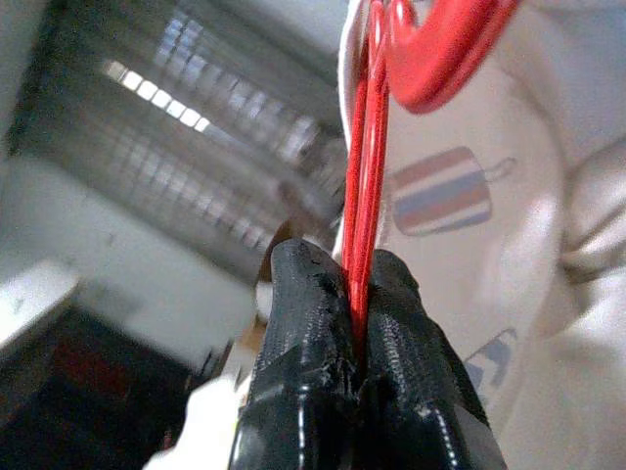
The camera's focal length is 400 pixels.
Q1. I'd like the distance from the camera to the surface at (x=373, y=162).
A1. 7.6 centimeters.

Q2. Let me know the depth of the surface at (x=286, y=346).
A2. 6.0 centimeters.

Q3. Is the surface at (x=288, y=318) at less than 4 centimeters from the camera?
A3. No.

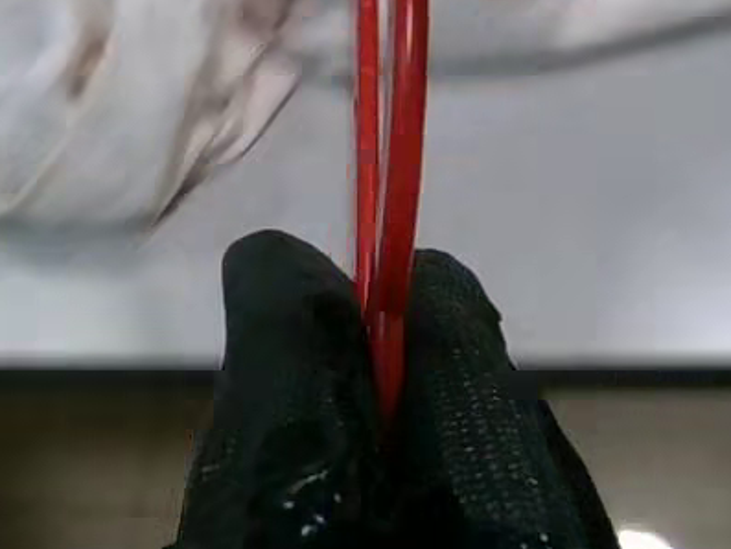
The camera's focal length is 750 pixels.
Q4. I'd like the distance from the camera to the surface at (x=503, y=205).
A4. 23.4 centimeters.

Q5. Let me know the depth of the surface at (x=503, y=128).
A5. 25.7 centimeters.

Q6. Is the surface at (x=672, y=13) at less than 62 centimeters from the camera?
A6. Yes.

